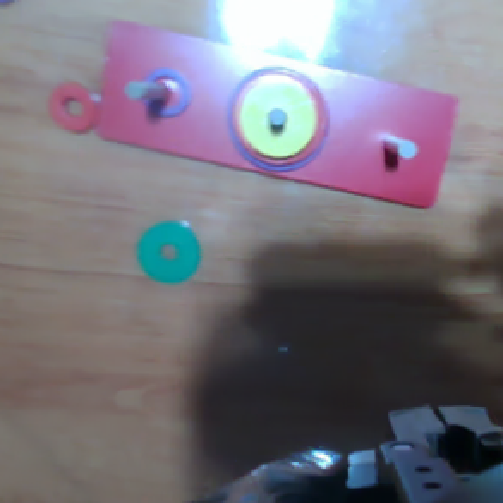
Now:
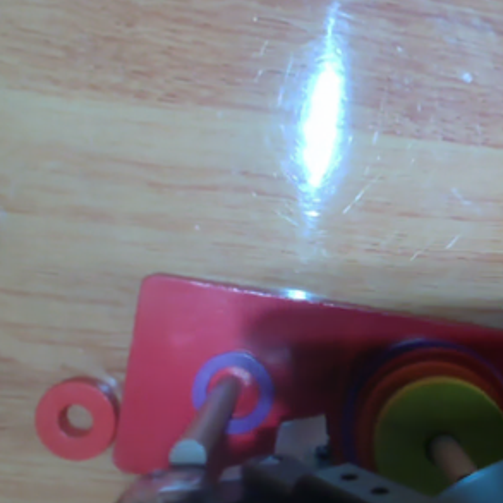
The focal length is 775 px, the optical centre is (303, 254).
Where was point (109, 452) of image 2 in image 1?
[95, 129]
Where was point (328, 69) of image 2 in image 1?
out of view
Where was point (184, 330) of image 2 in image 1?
[135, 54]
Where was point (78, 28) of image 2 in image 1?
out of view
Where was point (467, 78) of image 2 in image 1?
out of view
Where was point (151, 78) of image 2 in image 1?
out of view
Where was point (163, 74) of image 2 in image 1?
out of view
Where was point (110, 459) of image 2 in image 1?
[92, 135]
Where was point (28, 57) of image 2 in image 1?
out of view
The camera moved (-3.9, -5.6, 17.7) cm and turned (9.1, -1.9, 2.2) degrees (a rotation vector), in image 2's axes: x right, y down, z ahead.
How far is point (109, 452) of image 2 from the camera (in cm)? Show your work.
In image 1: (95, 129)
Lens distortion: small
With the camera's turn undone = (95, 129) rotated by (-9.1, 1.9, -2.2) degrees = (122, 261)
Disparity in y = 261 - 452 = -191 px
Pixels from centre = 261 - 254 = 7 px
Depth = (focal length * move down - pixels from centre * move ahead) / disparity = (775 * (-5.6) - 7 * 17.7) / (-191) = (-4340 - 123.9) / (-191) = -4463.9 / (-191) = 23.4 cm
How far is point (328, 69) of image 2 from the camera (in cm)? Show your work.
In image 1: out of view, so can't triangulate
Depth ~ 23.7 cm
